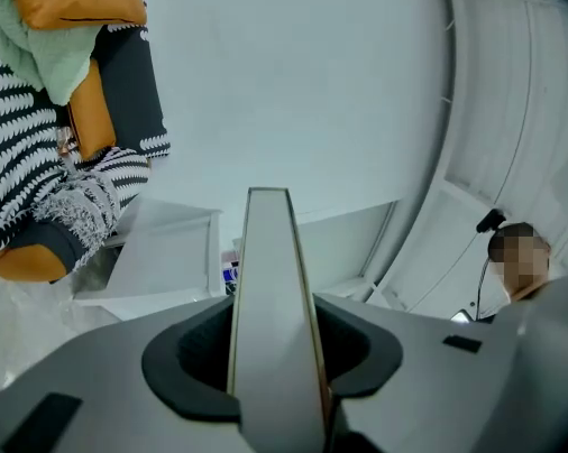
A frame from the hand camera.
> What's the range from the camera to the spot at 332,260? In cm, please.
194.0 centimetres
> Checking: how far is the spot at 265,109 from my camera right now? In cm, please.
66.5 centimetres
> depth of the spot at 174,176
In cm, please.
70.8 centimetres
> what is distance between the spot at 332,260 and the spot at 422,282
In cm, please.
116.1 centimetres
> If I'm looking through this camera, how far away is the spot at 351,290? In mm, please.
2398 millimetres
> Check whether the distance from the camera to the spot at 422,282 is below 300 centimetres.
yes
